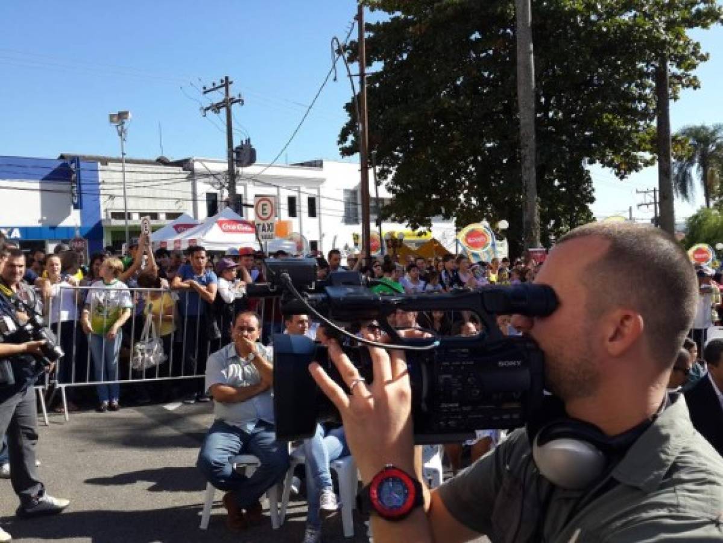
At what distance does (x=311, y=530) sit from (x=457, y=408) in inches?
131

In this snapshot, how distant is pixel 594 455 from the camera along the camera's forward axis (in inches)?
48.6

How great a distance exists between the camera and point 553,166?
68.8ft

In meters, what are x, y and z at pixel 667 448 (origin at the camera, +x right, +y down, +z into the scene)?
(0.55, 0.32, 1.22)

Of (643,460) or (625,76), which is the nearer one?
(643,460)

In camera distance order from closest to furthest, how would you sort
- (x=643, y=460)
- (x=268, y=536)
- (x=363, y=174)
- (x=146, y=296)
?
(x=643, y=460) → (x=268, y=536) → (x=146, y=296) → (x=363, y=174)

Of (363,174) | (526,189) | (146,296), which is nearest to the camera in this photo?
(146,296)

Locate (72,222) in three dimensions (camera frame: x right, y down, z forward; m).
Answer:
(-14.82, -2.49, 35.16)

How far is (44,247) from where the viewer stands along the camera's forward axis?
3378 centimetres

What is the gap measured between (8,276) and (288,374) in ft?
14.8

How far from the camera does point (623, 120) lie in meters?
21.9

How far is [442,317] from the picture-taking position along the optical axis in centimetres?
606

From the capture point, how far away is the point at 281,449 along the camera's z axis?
4547 millimetres

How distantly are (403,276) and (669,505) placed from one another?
10862 mm

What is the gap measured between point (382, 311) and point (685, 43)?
22.8 meters

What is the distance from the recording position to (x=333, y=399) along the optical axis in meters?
1.29

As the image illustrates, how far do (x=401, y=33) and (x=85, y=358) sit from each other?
59.0 ft

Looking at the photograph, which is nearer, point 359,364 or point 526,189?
point 359,364

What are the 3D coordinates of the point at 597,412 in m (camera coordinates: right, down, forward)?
(0.45, 0.27, 1.30)

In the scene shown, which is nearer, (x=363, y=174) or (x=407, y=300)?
(x=407, y=300)

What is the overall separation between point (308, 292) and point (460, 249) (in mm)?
18883

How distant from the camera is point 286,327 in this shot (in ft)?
20.3

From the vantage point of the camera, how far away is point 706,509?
1119 millimetres
